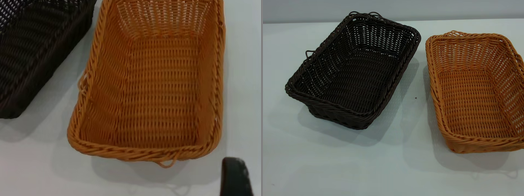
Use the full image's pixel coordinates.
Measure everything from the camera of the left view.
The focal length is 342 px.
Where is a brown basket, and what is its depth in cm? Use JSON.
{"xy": [152, 79], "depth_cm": 54.7}
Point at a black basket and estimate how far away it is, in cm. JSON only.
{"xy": [39, 22], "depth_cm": 62.9}
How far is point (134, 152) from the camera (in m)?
0.414
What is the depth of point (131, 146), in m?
0.491
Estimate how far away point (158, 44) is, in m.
0.581
